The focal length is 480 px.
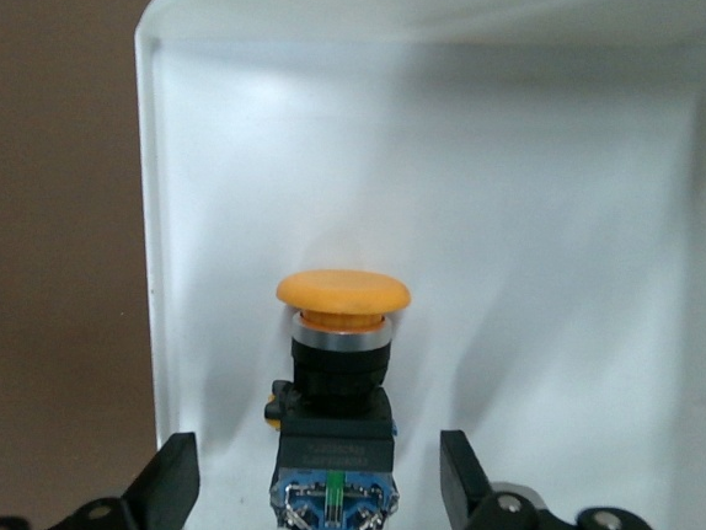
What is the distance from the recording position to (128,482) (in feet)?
0.683

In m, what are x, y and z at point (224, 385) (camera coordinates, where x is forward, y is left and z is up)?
(0.183, 0.050, -0.047)

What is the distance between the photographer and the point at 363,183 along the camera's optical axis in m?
0.174

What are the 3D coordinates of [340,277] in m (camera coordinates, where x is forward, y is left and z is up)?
(0.165, 0.004, -0.004)

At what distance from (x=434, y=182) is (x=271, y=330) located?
0.270 feet

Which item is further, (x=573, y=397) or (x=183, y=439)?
(x=573, y=397)

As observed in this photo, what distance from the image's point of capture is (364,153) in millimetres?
173

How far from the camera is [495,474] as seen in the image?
0.189 m

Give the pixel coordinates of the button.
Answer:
(336,407)

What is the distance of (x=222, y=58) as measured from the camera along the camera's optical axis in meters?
0.167

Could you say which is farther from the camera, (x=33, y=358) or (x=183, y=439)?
(x=33, y=358)

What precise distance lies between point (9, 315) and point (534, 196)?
220 millimetres

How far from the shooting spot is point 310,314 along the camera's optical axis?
159 mm

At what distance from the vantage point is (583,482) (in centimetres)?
19.2

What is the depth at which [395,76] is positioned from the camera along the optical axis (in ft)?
0.558

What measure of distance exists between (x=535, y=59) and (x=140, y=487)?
0.603 ft

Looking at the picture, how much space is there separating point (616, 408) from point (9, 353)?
25.4 cm

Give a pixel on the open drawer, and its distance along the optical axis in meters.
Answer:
[543, 159], 0.175 meters

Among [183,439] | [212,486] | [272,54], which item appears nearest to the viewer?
[183,439]
